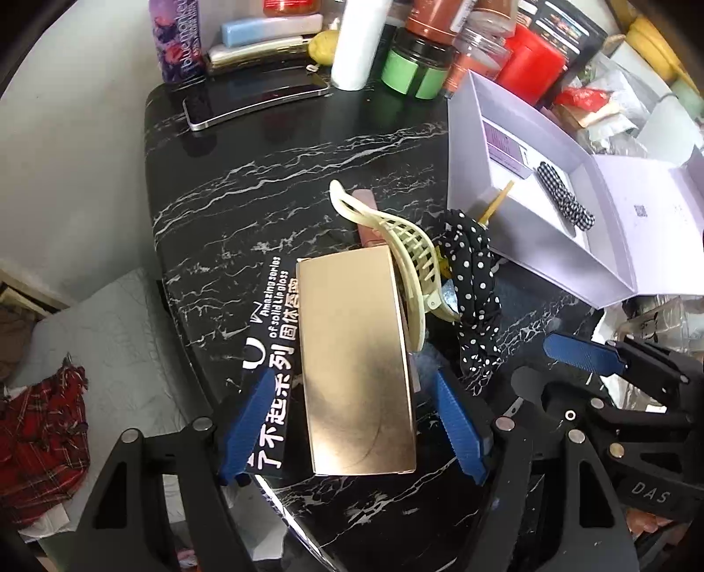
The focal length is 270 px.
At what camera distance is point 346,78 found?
0.21 meters

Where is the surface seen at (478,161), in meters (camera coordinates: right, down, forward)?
(0.091, -0.096, 0.159)

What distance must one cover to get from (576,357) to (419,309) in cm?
10.7

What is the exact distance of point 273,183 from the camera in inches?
6.87

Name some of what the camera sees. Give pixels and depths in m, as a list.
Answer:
- black lip-gloss box (288, 334): 0.128 m
- pink flat box (370, 235): 0.159 m
- gold box (357, 361): 0.107 m
- black marble table (272, 184): 0.174 m
- polka-dot scrunchie (475, 281): 0.135 m

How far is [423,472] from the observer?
13.7cm

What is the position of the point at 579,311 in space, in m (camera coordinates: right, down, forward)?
(0.233, 0.015, 0.203)

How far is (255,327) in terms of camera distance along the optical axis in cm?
12.6

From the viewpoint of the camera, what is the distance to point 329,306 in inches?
4.54

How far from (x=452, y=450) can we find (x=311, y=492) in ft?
0.30

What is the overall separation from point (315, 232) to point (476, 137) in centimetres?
14.7

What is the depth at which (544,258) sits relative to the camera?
0.583ft

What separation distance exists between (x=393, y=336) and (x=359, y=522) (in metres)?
0.12

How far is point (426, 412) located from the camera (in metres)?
0.15

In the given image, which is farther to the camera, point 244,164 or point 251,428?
point 244,164

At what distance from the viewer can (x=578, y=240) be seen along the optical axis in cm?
23.3

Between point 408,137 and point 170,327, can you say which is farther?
point 170,327

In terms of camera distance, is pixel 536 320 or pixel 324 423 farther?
pixel 536 320
